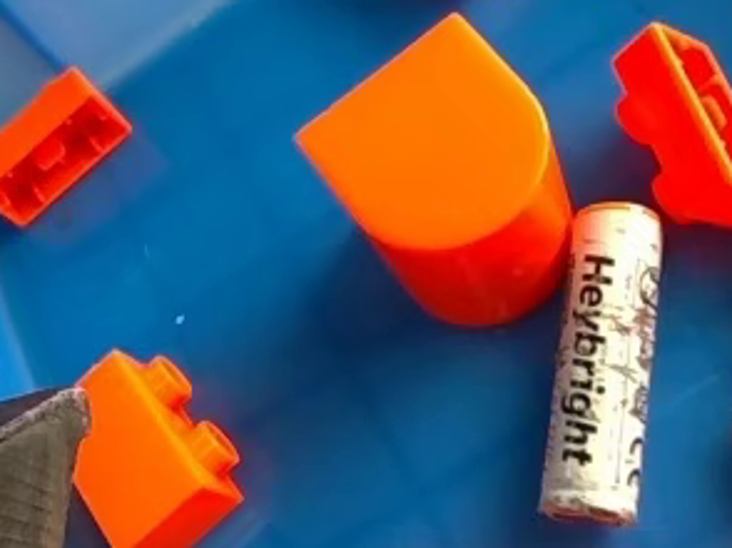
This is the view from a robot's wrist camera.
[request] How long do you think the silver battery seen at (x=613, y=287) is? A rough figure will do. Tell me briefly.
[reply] I'd put the silver battery seen at (x=613, y=287) at 5 cm.
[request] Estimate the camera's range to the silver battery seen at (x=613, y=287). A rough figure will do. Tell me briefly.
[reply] Roughly 14 cm.
